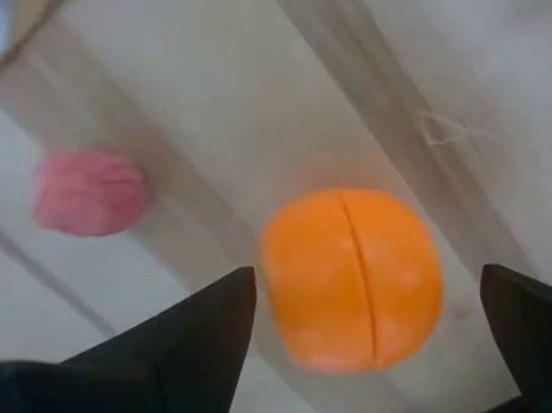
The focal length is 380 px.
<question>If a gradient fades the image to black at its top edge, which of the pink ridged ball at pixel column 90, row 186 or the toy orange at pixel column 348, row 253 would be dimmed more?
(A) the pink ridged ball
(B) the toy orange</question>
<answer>(A)</answer>
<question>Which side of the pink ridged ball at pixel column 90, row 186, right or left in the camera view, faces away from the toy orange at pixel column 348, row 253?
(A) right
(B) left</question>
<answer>(B)</answer>
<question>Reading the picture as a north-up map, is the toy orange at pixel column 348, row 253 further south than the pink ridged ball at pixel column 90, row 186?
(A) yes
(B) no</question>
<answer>(A)</answer>
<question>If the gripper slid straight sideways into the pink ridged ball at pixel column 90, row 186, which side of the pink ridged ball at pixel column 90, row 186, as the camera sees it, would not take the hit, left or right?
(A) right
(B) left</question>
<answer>(B)</answer>
